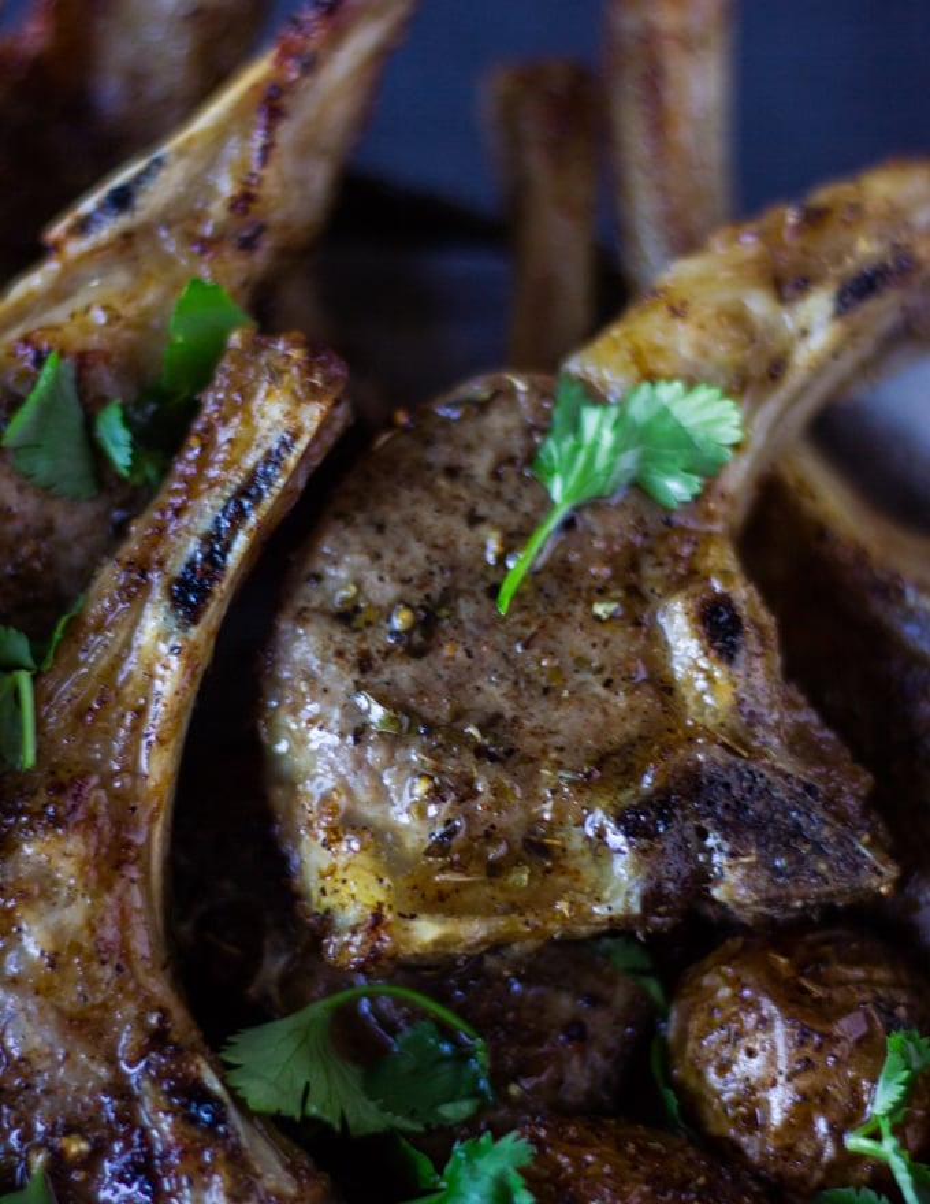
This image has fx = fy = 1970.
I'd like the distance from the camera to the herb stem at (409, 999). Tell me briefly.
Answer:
From the viewpoint of this photo, the herb stem at (409, 999) is 24.7 centimeters away.
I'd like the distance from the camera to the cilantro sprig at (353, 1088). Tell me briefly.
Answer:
From the viewpoint of this photo, the cilantro sprig at (353, 1088) is 23.5 centimeters away.
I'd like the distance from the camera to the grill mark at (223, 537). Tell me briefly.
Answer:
From the viewpoint of this photo, the grill mark at (223, 537) is 23.7 centimeters away.
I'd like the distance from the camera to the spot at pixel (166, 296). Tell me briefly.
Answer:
From the viewpoint of this photo, the spot at pixel (166, 296) is 25.9 centimeters away.
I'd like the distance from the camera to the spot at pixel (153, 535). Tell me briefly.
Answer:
From the viewpoint of this photo, the spot at pixel (153, 535) is 24.0 centimeters away.
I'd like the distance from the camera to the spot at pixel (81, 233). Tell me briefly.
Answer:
From the viewpoint of this photo, the spot at pixel (81, 233) is 25.9 centimeters away.
